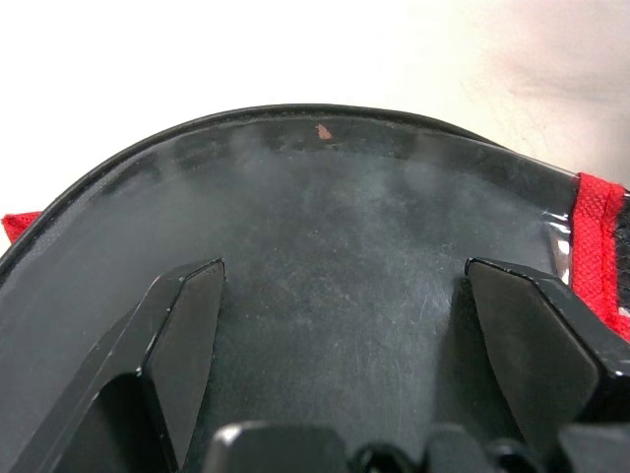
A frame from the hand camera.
Q1. Range to the spot at pixel (x=505, y=64)? Use mm.
A1. About 208 millimeters.

Q2. The spot at pixel (x=174, y=293) or the spot at pixel (x=92, y=227), which one's closer?
A2. The spot at pixel (x=174, y=293).

Q3. Which one is less deep in the scene, the spot at pixel (x=462, y=143) or the spot at pixel (x=417, y=273)?
A3. The spot at pixel (x=417, y=273).

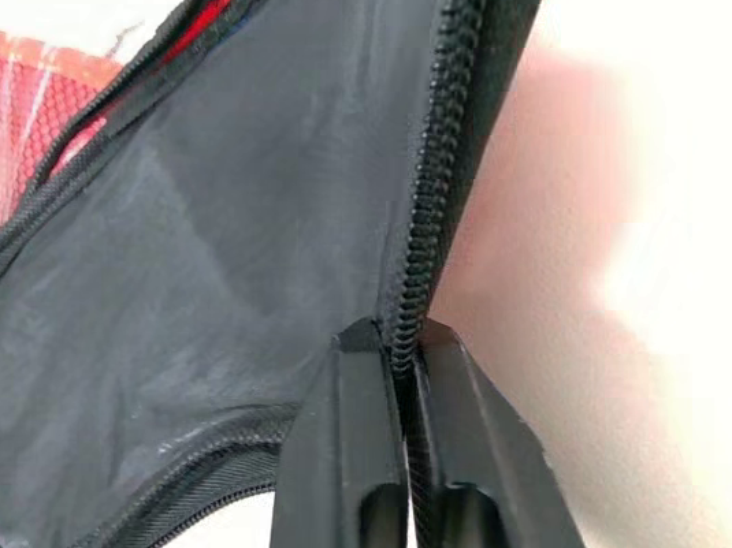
Q4. Range to the spot at pixel (x=349, y=88)? Use mm.
A4. About 133 millimeters.

Q5. The spot at pixel (x=651, y=428) or the spot at pixel (x=426, y=513), which one's closer?
A5. The spot at pixel (x=426, y=513).

Q6. Which one is less deep in the scene, the spot at pixel (x=516, y=439) or the spot at pixel (x=698, y=295)?
A6. The spot at pixel (x=516, y=439).

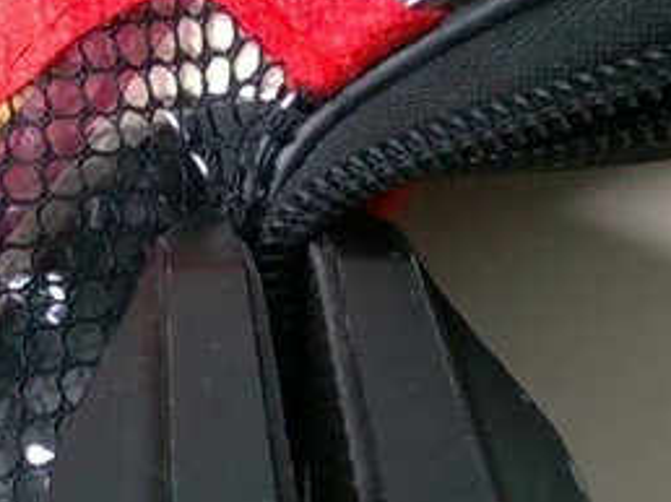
Q7. Range to the spot at pixel (x=37, y=349)? Use mm.
A7. About 99 millimeters.

Q8. The spot at pixel (x=537, y=482) or the spot at pixel (x=583, y=240), which one's closer?
A8. The spot at pixel (x=537, y=482).

